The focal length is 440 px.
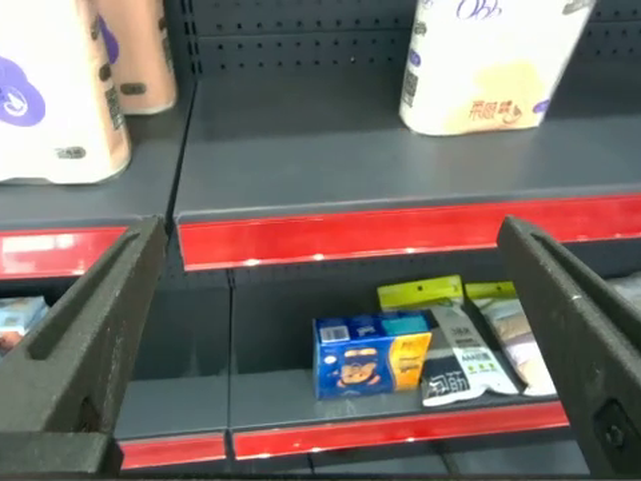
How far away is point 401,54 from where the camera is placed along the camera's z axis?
23.62 inches

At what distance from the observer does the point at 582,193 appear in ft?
1.290

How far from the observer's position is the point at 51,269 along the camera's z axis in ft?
1.249

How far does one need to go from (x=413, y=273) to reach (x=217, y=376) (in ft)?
1.386

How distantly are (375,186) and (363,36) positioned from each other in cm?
29.2

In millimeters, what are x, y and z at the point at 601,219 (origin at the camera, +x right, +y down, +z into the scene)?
(256, -19, 402)

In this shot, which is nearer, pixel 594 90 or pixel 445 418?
pixel 594 90

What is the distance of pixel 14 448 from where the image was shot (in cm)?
6.0

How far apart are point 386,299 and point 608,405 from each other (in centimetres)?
74.1

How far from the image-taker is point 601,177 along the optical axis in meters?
0.410

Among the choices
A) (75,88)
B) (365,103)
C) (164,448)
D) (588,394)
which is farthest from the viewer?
(164,448)

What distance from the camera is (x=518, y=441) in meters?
1.021

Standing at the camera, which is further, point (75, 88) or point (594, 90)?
point (594, 90)

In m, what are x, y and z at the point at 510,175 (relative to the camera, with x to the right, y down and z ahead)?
(0.177, -0.060, 0.409)

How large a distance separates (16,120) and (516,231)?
1.354 feet

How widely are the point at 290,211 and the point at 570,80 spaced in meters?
0.458

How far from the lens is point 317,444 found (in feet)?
2.289

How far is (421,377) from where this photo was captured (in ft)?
2.254

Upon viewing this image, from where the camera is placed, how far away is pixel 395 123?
490 mm

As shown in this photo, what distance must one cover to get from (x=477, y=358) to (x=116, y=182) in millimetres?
590

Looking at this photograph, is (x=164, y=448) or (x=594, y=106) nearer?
(x=594, y=106)

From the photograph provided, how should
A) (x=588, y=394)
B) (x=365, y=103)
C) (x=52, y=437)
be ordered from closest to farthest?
(x=52, y=437), (x=588, y=394), (x=365, y=103)

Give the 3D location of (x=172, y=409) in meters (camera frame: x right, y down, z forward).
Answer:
(-0.241, 0.276, 0.694)
